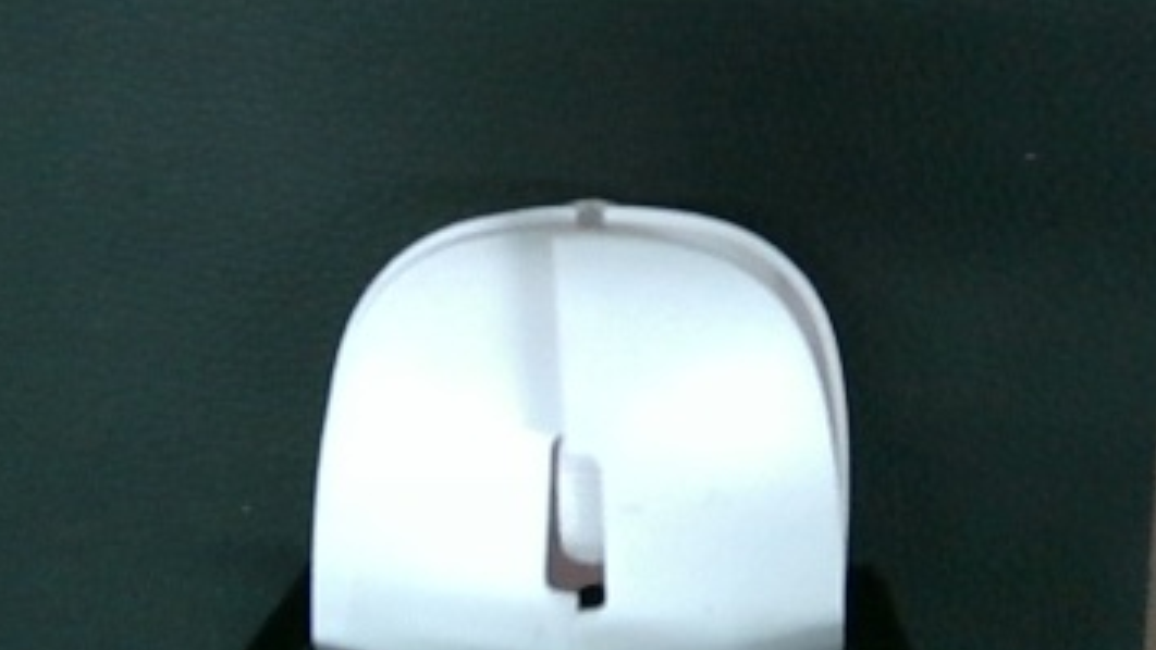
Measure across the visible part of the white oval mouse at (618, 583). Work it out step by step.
Actual size ~ 5.5 cm
Edge pixels: (311, 583), (840, 583)
Size in the image = 840 - 311 = 529 px
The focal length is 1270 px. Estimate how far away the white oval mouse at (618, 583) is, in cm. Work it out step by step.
Depth = focal length * actual size / size in the image = 1270 * 5.5 / 529 = 13.2 cm
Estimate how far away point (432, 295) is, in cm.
12.9
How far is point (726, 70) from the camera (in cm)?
14.8
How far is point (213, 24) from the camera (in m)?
0.148
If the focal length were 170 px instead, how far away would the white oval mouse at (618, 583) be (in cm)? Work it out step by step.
Depth = focal length * actual size / size in the image = 170 * 5.5 / 529 = 1.8 cm
